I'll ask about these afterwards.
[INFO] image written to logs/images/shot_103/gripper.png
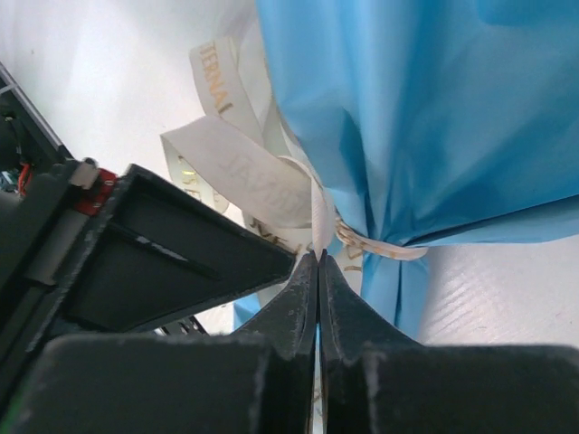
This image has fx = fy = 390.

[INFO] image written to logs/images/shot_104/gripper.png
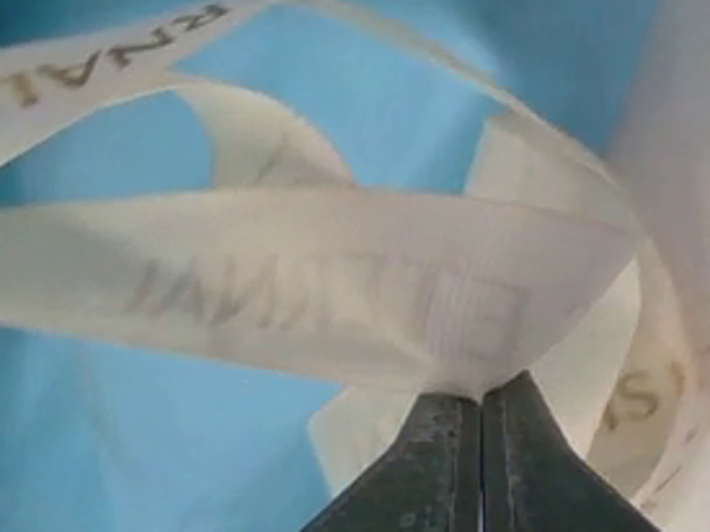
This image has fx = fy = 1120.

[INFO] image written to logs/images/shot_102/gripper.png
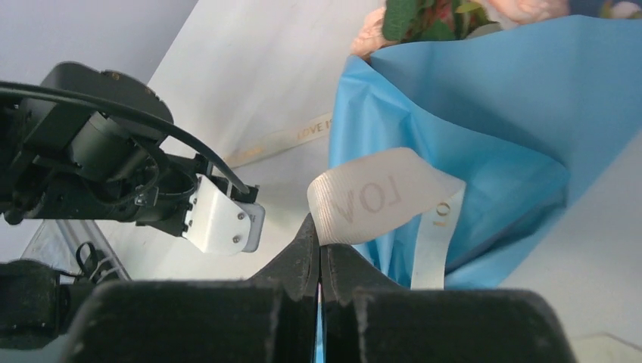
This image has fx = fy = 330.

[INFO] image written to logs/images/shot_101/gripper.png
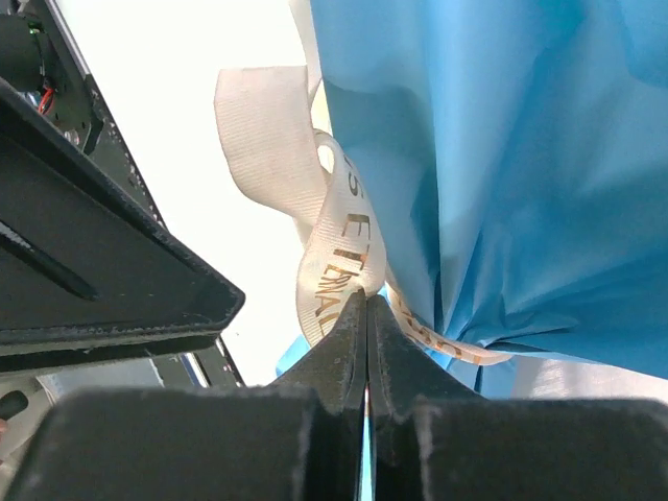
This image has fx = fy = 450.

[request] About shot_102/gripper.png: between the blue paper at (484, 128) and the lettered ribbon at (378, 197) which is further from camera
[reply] the blue paper
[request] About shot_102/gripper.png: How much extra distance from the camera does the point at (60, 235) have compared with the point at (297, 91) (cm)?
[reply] around 17.7 centimeters
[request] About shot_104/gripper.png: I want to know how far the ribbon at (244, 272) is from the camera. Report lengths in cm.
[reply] around 14.7 centimeters
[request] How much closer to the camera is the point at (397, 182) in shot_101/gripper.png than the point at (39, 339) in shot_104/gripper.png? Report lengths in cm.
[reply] 11.9 centimeters
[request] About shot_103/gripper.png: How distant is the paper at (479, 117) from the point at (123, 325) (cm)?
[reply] around 17.2 centimeters
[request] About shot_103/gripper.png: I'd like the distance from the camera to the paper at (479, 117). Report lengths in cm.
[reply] around 17.4 centimeters
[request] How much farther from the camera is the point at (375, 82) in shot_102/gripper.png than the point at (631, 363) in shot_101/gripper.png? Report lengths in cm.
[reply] 7.0 centimeters
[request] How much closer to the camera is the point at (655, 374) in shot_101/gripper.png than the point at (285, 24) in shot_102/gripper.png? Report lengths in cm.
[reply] 31.6 centimeters
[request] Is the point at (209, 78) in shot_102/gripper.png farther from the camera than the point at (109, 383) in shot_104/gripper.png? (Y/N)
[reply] Y
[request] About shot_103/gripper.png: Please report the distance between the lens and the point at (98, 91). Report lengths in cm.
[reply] around 34.3 centimeters
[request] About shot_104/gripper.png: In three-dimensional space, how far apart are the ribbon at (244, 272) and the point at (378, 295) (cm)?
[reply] around 1.8 centimeters
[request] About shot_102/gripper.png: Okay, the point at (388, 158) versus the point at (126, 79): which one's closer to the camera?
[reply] the point at (388, 158)
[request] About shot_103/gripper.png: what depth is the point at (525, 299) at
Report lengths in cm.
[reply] around 18.2 centimeters
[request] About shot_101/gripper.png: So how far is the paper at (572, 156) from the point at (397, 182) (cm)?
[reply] around 6.0 centimeters
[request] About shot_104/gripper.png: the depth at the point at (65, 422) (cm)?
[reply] around 27.5 centimeters
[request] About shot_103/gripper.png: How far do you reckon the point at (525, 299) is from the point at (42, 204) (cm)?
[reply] around 20.8 centimeters
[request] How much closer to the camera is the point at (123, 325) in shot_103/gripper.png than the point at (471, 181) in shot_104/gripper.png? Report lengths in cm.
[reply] 7.8 centimeters
